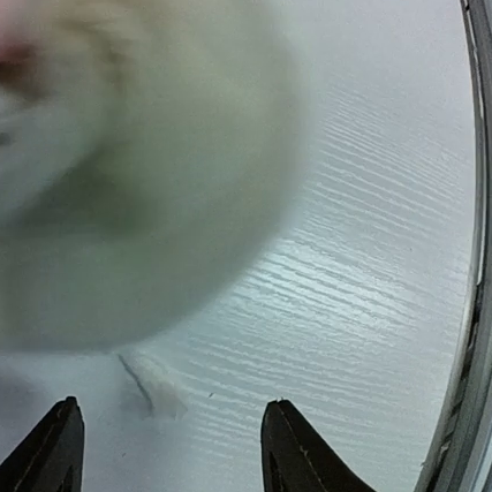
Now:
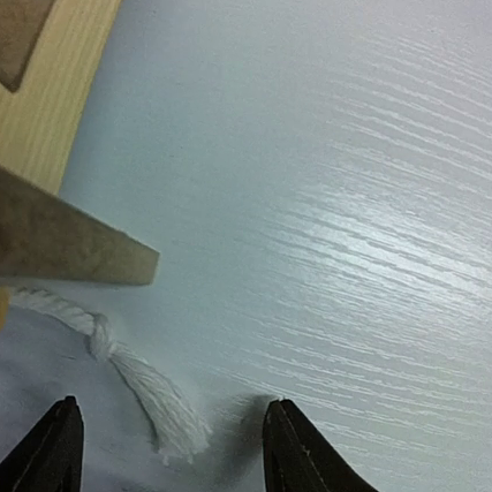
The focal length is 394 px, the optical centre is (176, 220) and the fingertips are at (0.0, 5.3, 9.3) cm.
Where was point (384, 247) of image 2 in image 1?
[306, 276]
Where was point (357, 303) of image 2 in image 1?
[287, 314]
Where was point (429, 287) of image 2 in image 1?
[337, 304]
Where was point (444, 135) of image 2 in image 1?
[353, 199]
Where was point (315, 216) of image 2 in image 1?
[259, 254]
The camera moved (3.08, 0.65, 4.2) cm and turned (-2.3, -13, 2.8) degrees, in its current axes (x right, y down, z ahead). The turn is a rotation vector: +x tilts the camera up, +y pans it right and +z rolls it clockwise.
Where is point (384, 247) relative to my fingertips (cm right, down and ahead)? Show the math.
Same point in image 1: (306, 276)
Lens distortion: too large to triangulate
Depth by eye ≈ 10.1 cm
Right of the camera ≈ 5.9 cm
Down from the camera ≈ 0.8 cm
From the fingertips = (right, down, depth) − fingertips = (5.9, 0.8, 10.1) − (0.0, 5.3, 9.3) = (5.9, -4.5, 0.8) cm
If I closed now, would that point be between the fingertips? no
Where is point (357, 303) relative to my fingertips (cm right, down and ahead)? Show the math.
Same point in image 1: (287, 314)
Lens distortion: too large to triangulate
Depth by eye ≈ 10.0 cm
Right of the camera ≈ 5.0 cm
Down from the camera ≈ 2.3 cm
From the fingertips = (right, down, depth) − fingertips = (5.0, 2.3, 10.0) − (0.0, 5.3, 9.3) = (5.0, -3.0, 0.7) cm
If I closed now, would that point be between the fingertips? no
